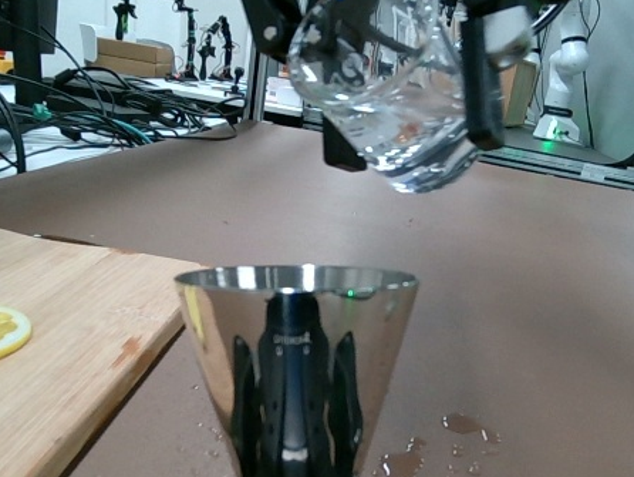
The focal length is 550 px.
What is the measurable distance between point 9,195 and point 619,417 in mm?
547

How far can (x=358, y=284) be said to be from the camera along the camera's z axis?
0.500 feet

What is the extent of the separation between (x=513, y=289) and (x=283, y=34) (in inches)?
13.74

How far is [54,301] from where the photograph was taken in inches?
12.42

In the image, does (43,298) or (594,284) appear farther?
(594,284)

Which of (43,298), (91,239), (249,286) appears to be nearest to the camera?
(249,286)

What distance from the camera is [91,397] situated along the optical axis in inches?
9.36

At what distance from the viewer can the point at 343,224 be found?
0.619 m

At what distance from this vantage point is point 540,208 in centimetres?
89.5

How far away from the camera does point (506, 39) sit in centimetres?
20.5

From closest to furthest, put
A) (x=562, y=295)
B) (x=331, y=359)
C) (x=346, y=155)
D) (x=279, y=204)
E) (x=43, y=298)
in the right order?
1. (x=331, y=359)
2. (x=346, y=155)
3. (x=43, y=298)
4. (x=562, y=295)
5. (x=279, y=204)

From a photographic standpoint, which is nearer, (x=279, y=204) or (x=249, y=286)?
(x=249, y=286)

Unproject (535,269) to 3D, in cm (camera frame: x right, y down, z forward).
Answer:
(22.9, 3.3, 56.5)

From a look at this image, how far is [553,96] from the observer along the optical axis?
2381 mm

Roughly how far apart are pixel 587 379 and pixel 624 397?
0.024 metres

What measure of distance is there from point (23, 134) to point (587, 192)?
3.416ft

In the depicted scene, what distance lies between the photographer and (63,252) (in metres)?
0.384

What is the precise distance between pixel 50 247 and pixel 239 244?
16.1 centimetres

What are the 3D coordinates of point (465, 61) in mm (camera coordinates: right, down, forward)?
(57, -68, 212)

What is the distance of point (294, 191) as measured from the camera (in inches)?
29.08

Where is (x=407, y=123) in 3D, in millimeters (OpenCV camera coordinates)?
(37, -47, 228)

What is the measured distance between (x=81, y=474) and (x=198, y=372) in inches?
3.50

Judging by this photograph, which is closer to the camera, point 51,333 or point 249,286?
point 249,286
